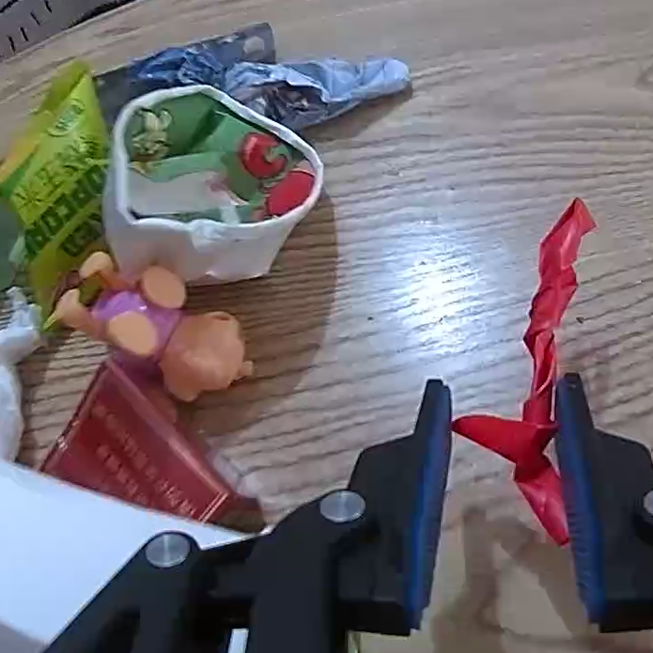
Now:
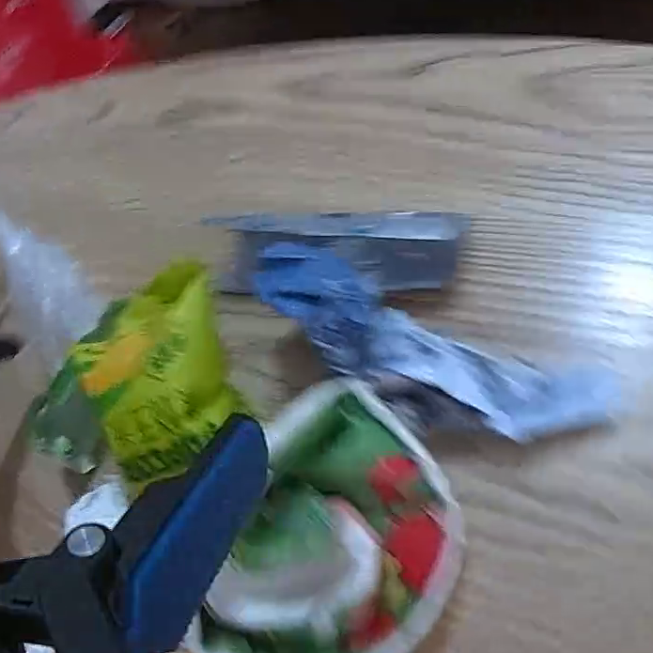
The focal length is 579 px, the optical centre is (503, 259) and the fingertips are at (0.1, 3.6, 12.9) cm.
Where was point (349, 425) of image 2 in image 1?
[216, 124]
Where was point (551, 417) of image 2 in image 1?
[371, 85]
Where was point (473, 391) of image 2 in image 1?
[305, 80]
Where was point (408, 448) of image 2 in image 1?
[264, 125]
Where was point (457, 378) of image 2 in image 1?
[293, 77]
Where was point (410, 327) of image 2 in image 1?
[251, 66]
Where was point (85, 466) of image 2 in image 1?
out of view
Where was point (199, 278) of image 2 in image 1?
[86, 76]
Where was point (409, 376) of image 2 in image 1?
[256, 84]
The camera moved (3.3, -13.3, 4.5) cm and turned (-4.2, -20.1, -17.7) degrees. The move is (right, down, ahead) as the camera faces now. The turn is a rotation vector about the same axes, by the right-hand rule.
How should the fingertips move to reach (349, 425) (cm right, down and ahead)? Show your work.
In image 1: (216, 124)
Lens distortion: too large to triangulate
Depth by eye: about 15.9 cm
Right of the camera: about -4.5 cm
Down from the camera: about 4.8 cm
From the fingertips = (right, down, depth) - fingertips = (-4.5, 4.8, 15.9) - (0.1, 3.6, 12.9) = (-4.6, 1.2, 3.0) cm
Between the fingers? no
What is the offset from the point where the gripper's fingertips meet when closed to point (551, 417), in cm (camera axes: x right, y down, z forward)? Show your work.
In image 1: (371, 85)
Lens distortion: small
With the camera's turn undone = (371, 85) rotated by (4.2, 20.1, 17.7) degrees = (640, 37)
Parallax in y = 37 - 417 = -380 px
Pixels from centre = 37 - 259 = -222 px
Depth = (focal length * move down - pixels from centre * move ahead) / parallax = (579 * (-13.3) - (-222) * 4.5) / (-380) = (-7700.7 - (-999)) / (-380) = -6701.7 / (-380) = 17.6 cm
Right of the camera = (x - centre x) * depth / focal length = (551 - 503) * 17.6 / 579 = 1.5 cm
Down from the camera = (y - centre y) * depth / focal length = (417 - 259) * 17.6 / 579 = 4.8 cm
From the fingertips = (right, down, depth) - fingertips = (1.5, 4.8, 17.6) - (0.1, 3.6, 12.9) = (1.4, 1.2, 4.7) cm
Between the fingers? no
